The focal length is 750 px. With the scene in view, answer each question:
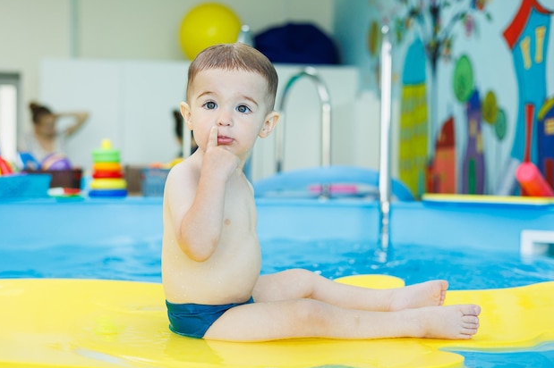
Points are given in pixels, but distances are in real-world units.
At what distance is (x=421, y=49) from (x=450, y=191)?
3.45ft

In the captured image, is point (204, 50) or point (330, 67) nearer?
point (204, 50)

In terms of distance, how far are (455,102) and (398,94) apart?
1.06 meters

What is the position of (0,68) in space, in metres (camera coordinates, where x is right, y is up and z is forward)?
(-2.55, 1.07, 6.89)

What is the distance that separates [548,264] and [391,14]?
368 centimetres

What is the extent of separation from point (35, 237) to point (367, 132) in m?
3.10

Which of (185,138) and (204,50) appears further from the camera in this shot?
(185,138)

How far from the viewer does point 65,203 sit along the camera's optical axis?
2.85 metres

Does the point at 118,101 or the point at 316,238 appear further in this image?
the point at 118,101

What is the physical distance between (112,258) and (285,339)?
116cm

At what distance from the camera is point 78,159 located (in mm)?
6231

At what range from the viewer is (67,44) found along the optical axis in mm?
6984

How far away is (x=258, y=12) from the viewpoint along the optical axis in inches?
286

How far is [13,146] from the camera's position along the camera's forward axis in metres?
7.10

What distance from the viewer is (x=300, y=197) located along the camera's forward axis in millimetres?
3684

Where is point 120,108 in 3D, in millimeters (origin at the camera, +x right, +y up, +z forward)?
(-1312, 634, 6259)

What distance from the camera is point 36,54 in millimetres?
6941

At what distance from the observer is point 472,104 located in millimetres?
4252

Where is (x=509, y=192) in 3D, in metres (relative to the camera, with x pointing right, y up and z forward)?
(1.14, -0.04, 3.67)

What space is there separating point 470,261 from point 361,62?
4347mm

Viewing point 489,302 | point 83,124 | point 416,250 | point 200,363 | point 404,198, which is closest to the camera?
point 200,363

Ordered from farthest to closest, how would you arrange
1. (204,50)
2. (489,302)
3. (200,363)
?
(489,302) > (204,50) > (200,363)

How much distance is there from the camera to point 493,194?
3942mm
